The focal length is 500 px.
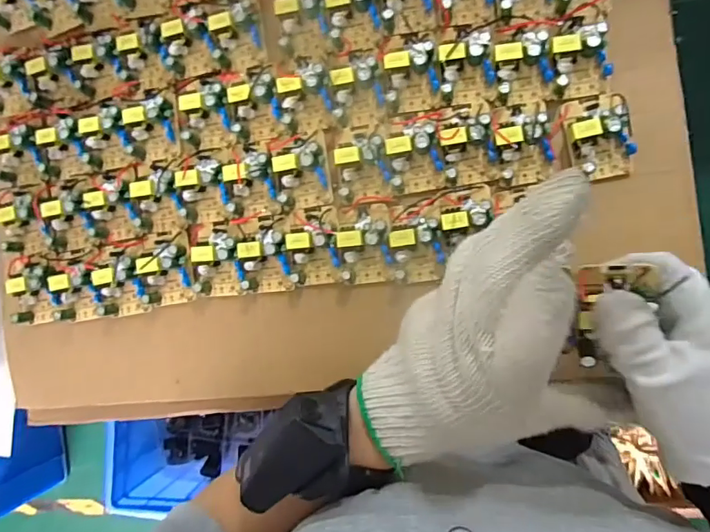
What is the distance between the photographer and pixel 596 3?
0.32 metres

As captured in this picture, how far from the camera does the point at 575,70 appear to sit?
32.0 centimetres

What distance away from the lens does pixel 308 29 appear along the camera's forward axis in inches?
13.64

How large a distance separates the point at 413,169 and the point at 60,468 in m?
1.40

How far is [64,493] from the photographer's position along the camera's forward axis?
1.50 meters

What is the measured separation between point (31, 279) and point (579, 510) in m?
0.38

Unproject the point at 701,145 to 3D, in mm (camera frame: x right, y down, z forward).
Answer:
(456, -159, 664)

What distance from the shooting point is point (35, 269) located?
14.41 inches

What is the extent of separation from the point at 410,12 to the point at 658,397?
0.896 feet

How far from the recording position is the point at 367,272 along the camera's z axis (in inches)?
13.38

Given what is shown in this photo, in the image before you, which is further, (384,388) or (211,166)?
(211,166)

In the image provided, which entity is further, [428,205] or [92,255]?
[92,255]

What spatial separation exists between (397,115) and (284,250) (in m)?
0.12

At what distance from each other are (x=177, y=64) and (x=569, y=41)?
259 millimetres

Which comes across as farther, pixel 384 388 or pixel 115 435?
pixel 115 435

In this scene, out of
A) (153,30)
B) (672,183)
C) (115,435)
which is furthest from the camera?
(115,435)

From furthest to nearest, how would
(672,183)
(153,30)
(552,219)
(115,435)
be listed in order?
(115,435), (153,30), (672,183), (552,219)

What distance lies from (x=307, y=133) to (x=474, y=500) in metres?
0.25

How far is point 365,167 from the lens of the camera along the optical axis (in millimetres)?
339

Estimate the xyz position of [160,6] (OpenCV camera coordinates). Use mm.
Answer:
(-142, -190, 367)

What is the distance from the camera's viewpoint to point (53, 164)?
1.226 ft

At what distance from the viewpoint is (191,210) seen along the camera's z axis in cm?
35.6

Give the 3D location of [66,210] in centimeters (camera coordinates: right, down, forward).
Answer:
(-20.7, -4.0, 36.2)
